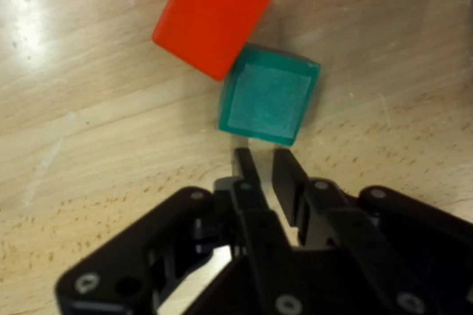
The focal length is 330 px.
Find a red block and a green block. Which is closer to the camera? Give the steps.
Red block: pixel (204, 28), depth ≈ 10.1 cm
Green block: pixel (269, 84), depth ≈ 12.2 cm
Comparison: 10.1 < 12.2
Answer: red block
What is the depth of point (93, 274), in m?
0.082
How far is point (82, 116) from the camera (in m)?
0.153
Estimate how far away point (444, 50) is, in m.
0.140
